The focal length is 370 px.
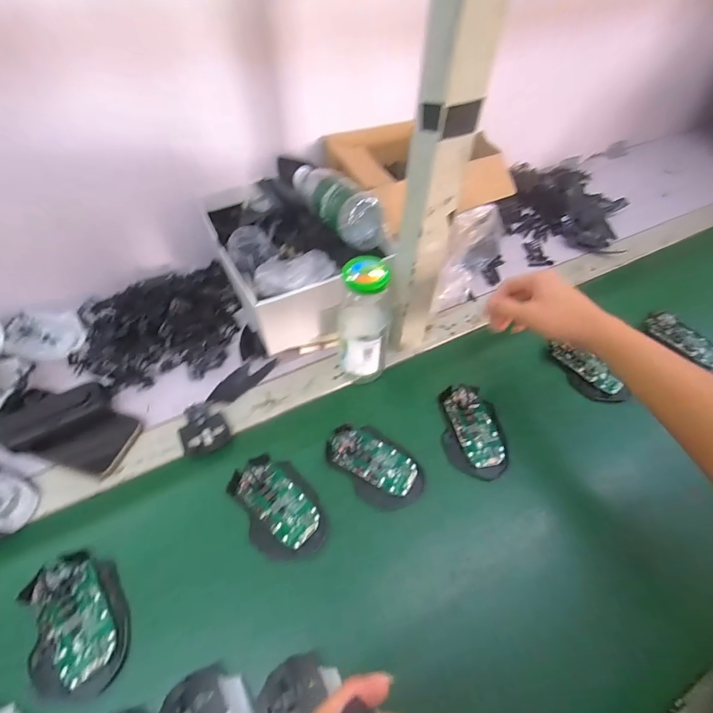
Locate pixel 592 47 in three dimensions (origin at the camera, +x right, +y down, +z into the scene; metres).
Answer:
(0.456, -0.597, 0.723)

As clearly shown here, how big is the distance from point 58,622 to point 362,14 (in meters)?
0.739

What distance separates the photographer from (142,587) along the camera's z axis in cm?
35.0

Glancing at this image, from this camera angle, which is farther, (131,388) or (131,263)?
(131,263)

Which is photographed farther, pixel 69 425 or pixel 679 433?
pixel 69 425

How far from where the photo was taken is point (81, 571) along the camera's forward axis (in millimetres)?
350

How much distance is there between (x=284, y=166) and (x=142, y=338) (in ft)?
1.016

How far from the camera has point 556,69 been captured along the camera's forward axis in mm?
768

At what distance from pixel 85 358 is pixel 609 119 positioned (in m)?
1.105

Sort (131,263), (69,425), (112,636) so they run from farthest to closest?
(131,263)
(69,425)
(112,636)

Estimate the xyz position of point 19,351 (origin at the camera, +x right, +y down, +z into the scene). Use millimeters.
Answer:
(-442, -7, 491)

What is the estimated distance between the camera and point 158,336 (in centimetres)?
49.5

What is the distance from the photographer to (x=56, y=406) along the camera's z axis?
1.476ft

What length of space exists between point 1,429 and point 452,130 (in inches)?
21.67

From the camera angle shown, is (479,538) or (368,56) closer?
(479,538)

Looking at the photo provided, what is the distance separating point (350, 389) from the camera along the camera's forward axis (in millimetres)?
580

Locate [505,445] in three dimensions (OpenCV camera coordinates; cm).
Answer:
(17.4, 10.4, 43.7)

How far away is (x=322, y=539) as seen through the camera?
0.379m

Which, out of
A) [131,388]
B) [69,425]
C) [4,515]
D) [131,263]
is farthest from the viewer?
[131,263]

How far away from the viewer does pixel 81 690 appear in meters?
0.302

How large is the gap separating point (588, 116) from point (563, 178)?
175 millimetres

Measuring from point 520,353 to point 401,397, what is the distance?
180mm

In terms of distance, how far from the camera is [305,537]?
37.2 cm
